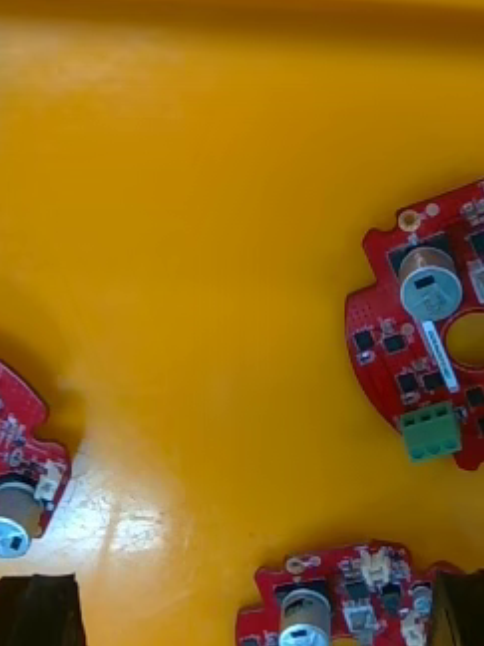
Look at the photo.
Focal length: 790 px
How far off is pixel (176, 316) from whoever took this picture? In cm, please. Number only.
23.3
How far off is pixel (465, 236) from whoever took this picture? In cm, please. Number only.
21.4
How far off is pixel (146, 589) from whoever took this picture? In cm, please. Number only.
27.4
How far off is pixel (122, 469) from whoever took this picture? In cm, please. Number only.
25.5
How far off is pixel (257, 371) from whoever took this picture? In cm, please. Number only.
24.1
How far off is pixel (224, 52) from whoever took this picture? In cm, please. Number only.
20.1
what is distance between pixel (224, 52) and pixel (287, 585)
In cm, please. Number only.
17.0
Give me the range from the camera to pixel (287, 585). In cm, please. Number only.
26.5
